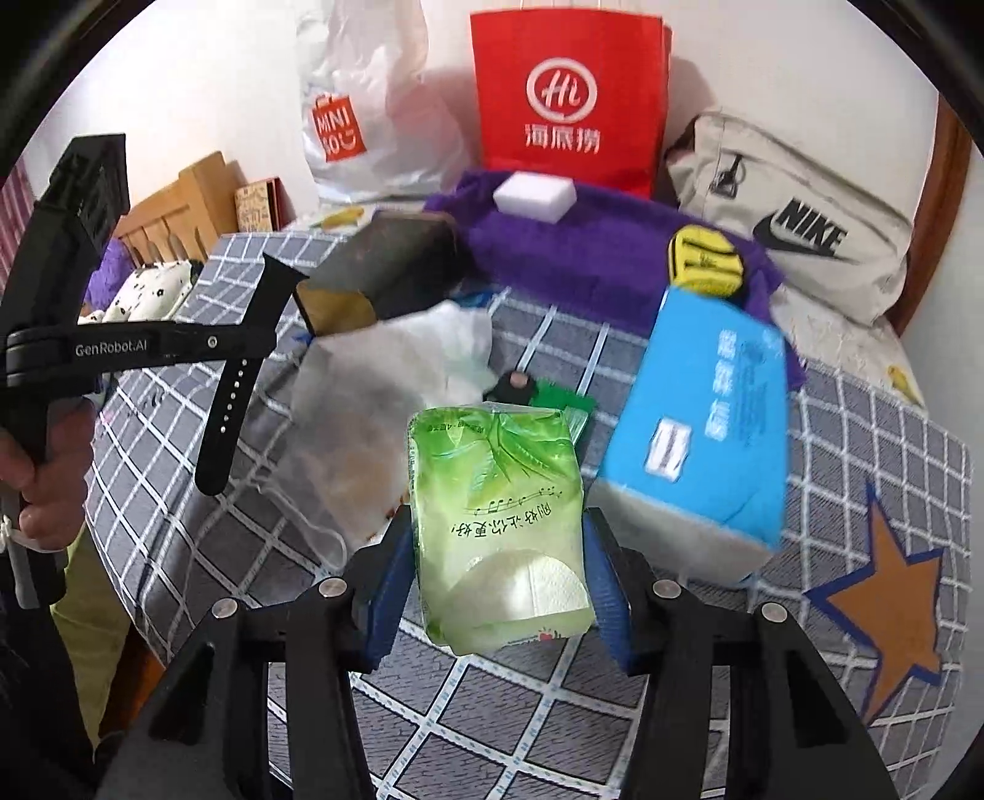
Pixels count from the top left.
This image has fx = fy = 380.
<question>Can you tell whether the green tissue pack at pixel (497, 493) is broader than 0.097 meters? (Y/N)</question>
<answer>N</answer>
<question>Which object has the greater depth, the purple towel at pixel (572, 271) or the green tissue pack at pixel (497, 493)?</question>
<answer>the purple towel</answer>
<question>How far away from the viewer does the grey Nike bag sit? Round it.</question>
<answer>about 0.29 meters</answer>
